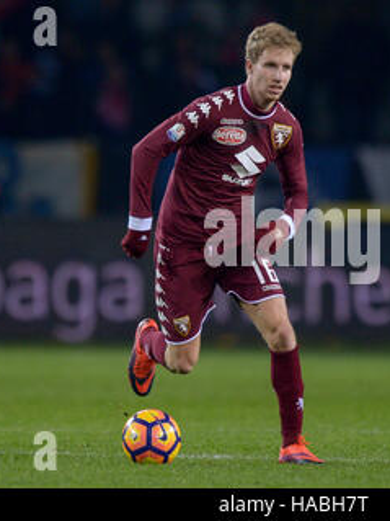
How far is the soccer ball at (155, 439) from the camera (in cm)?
1355.5
